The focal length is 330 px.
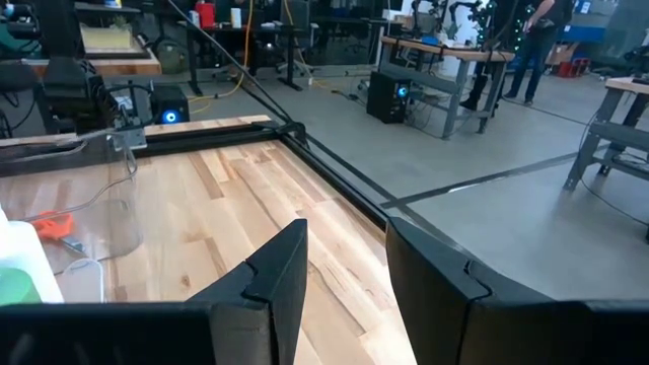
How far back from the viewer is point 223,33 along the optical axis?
13.836 ft

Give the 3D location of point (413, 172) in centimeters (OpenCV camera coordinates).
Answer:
(72.4, -7.1, 264.7)

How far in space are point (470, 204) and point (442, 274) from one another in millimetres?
2431

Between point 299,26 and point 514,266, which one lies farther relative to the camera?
point 299,26

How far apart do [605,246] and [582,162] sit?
2.847 ft

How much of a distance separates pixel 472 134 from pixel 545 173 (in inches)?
36.22

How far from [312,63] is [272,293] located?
5.551 m

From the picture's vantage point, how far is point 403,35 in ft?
11.710

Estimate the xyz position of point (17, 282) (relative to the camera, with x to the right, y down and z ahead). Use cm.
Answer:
(-17.8, 5.9, 19.1)

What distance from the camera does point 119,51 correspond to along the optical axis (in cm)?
160.9

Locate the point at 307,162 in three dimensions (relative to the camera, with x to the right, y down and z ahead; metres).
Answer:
(-0.030, -0.039, 0.678)

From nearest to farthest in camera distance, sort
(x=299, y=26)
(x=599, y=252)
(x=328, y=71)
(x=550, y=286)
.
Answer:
(x=550, y=286)
(x=599, y=252)
(x=299, y=26)
(x=328, y=71)

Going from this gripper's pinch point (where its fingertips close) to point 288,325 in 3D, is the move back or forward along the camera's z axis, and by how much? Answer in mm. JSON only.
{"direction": "back", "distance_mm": 37}

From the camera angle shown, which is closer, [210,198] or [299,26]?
[210,198]

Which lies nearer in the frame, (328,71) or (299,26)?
(299,26)

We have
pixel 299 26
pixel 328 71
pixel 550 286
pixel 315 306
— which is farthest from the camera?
pixel 328 71

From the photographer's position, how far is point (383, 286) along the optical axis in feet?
1.306

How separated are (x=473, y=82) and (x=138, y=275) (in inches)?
145.68

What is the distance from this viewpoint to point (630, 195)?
8.469ft

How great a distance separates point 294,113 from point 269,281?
383.7 centimetres

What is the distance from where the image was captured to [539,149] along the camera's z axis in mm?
3321

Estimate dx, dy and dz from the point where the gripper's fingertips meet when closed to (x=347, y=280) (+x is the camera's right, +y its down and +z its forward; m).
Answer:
(0.020, 0.102, 0.295)

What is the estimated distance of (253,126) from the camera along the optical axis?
31.86 inches

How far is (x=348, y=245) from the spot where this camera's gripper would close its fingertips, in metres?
0.360

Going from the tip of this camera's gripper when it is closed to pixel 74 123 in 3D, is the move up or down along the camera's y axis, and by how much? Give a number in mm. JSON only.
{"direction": "up", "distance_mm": 120}

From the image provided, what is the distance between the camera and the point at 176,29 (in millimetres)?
4382

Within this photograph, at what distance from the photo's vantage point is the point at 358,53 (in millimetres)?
5427
